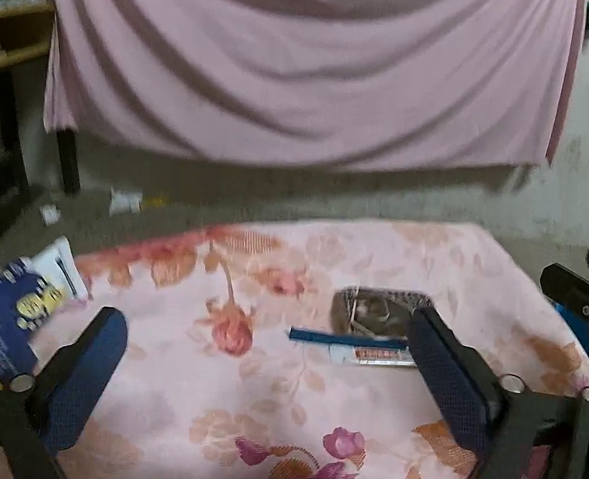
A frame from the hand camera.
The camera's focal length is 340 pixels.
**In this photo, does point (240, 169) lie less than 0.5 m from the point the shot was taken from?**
No

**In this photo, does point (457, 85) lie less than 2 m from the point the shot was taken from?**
Yes

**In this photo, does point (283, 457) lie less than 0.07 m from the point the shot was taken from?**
No

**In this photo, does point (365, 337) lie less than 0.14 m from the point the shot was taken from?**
No

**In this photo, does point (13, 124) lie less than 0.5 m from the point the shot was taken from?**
No

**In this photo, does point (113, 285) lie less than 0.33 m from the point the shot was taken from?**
Yes

